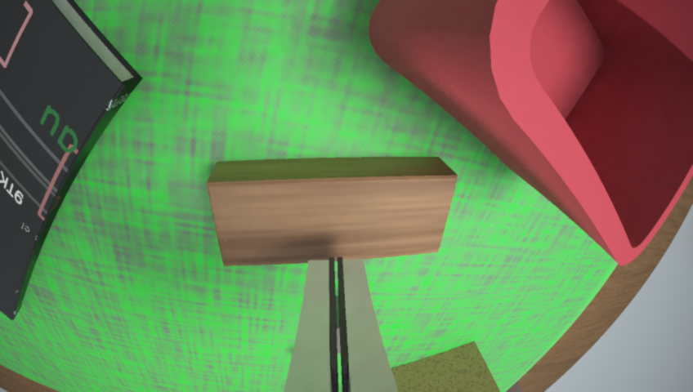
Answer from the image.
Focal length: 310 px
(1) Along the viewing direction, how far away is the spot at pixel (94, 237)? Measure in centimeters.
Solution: 12.1 centimeters
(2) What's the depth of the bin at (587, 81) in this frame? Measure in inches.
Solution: 4.7 inches
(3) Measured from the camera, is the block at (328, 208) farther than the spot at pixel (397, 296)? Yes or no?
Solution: no
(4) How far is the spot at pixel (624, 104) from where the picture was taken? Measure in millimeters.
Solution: 99 millimeters
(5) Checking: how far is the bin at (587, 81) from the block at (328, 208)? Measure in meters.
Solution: 0.145 meters
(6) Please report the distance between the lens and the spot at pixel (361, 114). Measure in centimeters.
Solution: 11.6 centimeters
